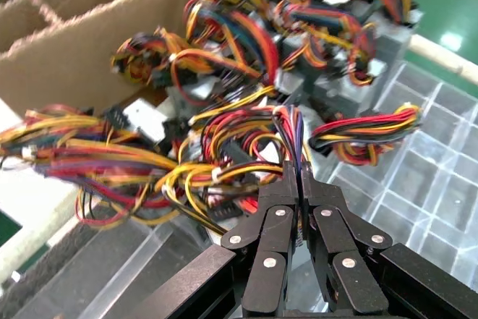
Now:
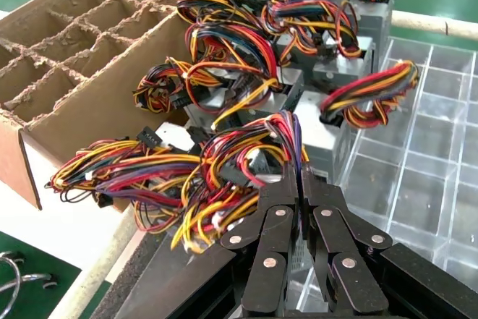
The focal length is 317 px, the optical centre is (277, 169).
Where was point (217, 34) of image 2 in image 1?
[220, 19]
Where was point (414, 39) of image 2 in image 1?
[424, 68]
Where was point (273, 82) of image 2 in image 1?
[269, 91]
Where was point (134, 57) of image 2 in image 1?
[121, 12]
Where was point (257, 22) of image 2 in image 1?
[269, 10]
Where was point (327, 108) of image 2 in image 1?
[319, 136]
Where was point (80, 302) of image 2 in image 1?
[0, 275]
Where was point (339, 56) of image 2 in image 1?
[346, 77]
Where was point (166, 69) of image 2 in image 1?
[154, 40]
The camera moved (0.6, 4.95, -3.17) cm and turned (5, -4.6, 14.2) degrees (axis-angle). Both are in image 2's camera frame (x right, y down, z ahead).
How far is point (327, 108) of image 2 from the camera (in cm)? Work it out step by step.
Match in image 1: (319, 136)
Lens distortion: small
Without the rotation = (319, 136) rotated by (-5, 4.6, -14.2) degrees = (339, 151)
Shift in y = 151 - 108 = 43 px
Pixels from centre = 151 - 169 = -18 px
Depth = (focal length * move down - pixels from centre * move ahead) / shift = (317 * 4.95 - (-18) * (-3.17)) / 43 = (1569.15 - 57.06) / 43 = 1512.09 / 43 = 35.2 cm
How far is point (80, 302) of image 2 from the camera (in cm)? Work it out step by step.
Match in image 1: (0, 275)
Lens distortion: small
Without the rotation = (0, 275) rotated by (-5, 4.6, -14.2) degrees = (68, 360)
Shift in y = 360 - 302 = 58 px
Pixels from centre = 360 - 169 = 191 px
Depth = (focal length * move down - pixels from centre * move ahead) / shift = (317 * 4.95 - 191 * (-3.17)) / 58 = (1569.15 - (-605.47)) / 58 = 2174.62 / 58 = 37.5 cm
